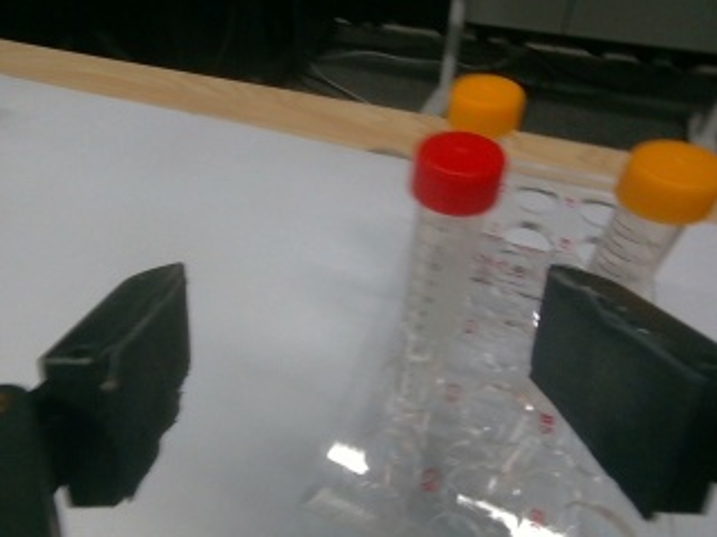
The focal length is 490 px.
Can you tell how far the red-capped tube at (x=449, y=258) is from the camera? [cm] Use a full sentence.
In this image, the depth of the red-capped tube at (x=449, y=258) is roughly 12.5 centimeters.

how far apart the red-capped tube at (x=449, y=258) and the surface at (x=668, y=215)
[cm] Use a full sentence.
Measured in 3D, the distance from the red-capped tube at (x=449, y=258) to the surface at (x=668, y=215) is 5.1 centimeters.

How far does the camera sit from the surface at (x=473, y=334)? [cm] Use a full sentence.
Looking through the camera, the surface at (x=473, y=334) is about 18.5 centimeters away.

between the surface at (x=213, y=274) and the surface at (x=182, y=350) which is further from camera
Use a full sentence.
Comparing the surface at (x=182, y=350) and the surface at (x=213, y=274), the more distant object is the surface at (x=213, y=274).

Would you say the surface at (x=366, y=312) sits under 18 centimeters away from the camera?
No

Which one is more distant from the lens: the surface at (x=606, y=198) or the surface at (x=157, y=39)? Use a full sentence.
Of the surface at (x=606, y=198) and the surface at (x=157, y=39), the one sitting further away is the surface at (x=157, y=39).

Find the distance between the surface at (x=182, y=350) and the surface at (x=213, y=274). [cm] Use a full sentence.
The estimated distance from the surface at (x=213, y=274) to the surface at (x=182, y=350) is 17.9 centimeters.

